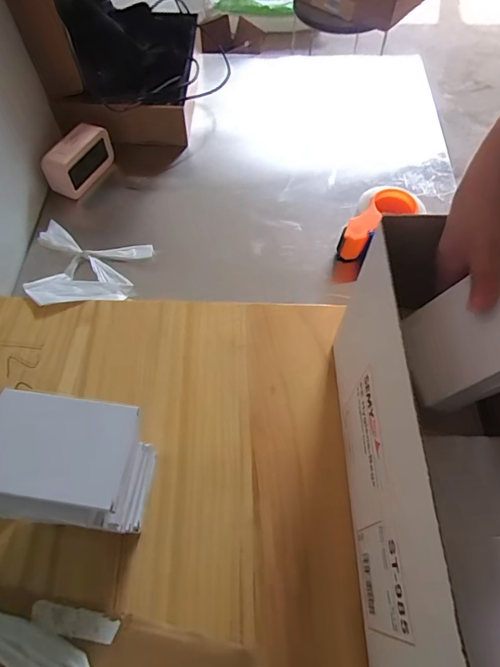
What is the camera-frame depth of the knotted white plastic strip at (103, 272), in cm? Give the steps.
Edge pixels: (23, 289), (153, 250)
True size across the line of sight: about 22.4 cm
Apparent size = sqrt((153 - 23)^2 + (289 - 250)^2) = 136 px
Focal length: about 430 px
Distance from the camera = focal length * true size / apparent size = 430 * 22.4 / 136 = 70.8 cm
